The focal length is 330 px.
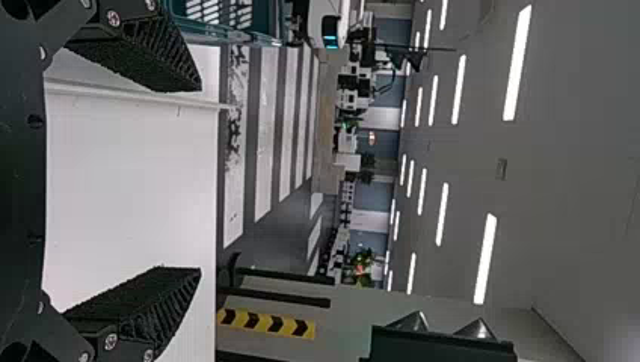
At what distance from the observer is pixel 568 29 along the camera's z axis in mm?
2849

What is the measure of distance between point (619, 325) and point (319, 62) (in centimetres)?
562.9

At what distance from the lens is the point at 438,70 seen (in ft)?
25.929

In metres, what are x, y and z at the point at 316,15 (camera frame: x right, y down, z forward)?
(-0.041, -1.715, 3.409)

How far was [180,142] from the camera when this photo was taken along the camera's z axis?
0.532m

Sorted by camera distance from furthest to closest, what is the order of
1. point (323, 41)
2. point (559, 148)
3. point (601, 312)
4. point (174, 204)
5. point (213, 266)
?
1. point (323, 41)
2. point (559, 148)
3. point (601, 312)
4. point (213, 266)
5. point (174, 204)

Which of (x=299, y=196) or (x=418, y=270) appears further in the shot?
(x=418, y=270)

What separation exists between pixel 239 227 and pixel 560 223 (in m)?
2.713

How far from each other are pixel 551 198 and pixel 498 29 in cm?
284.6

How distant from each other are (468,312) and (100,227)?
3070mm

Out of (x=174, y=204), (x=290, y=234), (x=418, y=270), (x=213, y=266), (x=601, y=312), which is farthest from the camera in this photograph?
(x=418, y=270)

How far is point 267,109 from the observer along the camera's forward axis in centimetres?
340.4

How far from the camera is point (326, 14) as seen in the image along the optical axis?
11.119 feet

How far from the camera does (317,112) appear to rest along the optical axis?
6590mm

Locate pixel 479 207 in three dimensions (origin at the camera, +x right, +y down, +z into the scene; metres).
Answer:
(2.216, 0.390, 4.543)

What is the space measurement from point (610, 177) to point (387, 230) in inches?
376.97

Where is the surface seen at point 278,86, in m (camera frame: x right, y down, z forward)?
(-0.470, -1.051, 3.701)

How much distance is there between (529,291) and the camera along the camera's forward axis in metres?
3.032

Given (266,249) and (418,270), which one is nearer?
(266,249)

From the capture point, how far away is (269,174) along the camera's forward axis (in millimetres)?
3710

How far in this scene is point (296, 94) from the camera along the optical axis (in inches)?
182.26

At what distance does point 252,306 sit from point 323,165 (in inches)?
196.78

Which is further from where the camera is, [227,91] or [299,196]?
[299,196]
